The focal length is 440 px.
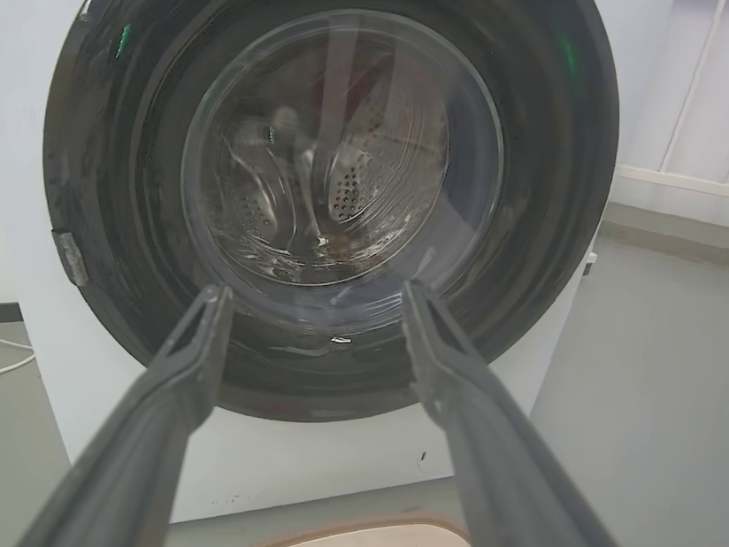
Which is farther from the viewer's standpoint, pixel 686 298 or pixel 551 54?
pixel 686 298

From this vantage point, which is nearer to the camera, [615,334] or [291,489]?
[291,489]

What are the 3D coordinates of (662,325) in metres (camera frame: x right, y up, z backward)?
(0.748, -0.130, -1.144)

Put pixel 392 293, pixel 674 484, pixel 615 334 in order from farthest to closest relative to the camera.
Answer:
pixel 615 334 > pixel 674 484 > pixel 392 293

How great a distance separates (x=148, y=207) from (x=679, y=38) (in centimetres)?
179.2

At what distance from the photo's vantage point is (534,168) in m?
0.426

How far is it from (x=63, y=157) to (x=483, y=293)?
1.350 feet

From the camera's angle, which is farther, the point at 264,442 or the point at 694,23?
the point at 694,23

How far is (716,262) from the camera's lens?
4.947ft

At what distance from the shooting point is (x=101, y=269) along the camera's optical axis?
350mm

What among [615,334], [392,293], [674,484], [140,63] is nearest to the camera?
[140,63]

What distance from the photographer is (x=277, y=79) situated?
1.231 ft

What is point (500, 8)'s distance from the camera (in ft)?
1.112

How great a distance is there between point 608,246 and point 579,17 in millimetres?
1410

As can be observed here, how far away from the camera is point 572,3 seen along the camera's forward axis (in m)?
0.337

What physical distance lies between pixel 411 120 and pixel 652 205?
164.0 centimetres

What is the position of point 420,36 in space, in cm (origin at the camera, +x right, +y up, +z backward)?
(4.7, 19.7, -36.3)

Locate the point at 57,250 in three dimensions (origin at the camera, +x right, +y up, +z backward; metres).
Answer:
(-0.248, 0.018, -0.329)

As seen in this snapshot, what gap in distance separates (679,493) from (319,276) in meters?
0.672

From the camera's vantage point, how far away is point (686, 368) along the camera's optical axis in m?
0.992

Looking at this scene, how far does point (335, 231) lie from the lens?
0.485 m

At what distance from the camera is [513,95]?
39.0 cm

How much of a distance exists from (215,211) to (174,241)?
0.050 meters
